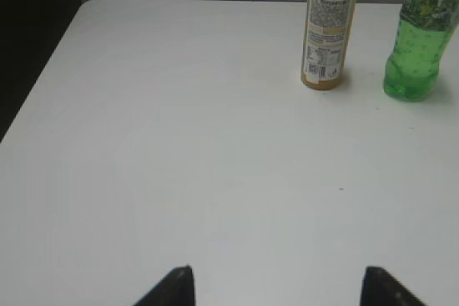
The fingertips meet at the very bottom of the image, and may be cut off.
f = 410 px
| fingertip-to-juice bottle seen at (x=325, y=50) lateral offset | Right by 0.060 m |
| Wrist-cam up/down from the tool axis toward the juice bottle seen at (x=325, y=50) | Up |
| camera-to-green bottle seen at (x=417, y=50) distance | 0.450 m |
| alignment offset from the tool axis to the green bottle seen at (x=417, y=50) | Right by 0.157 m / up by 0.056 m |
